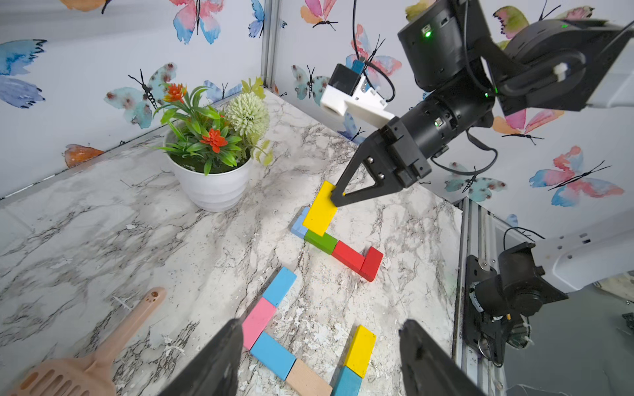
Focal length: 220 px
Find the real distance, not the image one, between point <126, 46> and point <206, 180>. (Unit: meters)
Straight line: 0.30 m.
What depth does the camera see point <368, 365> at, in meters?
The camera is 0.33 m from point <368, 365>.
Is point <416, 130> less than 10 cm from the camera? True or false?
false
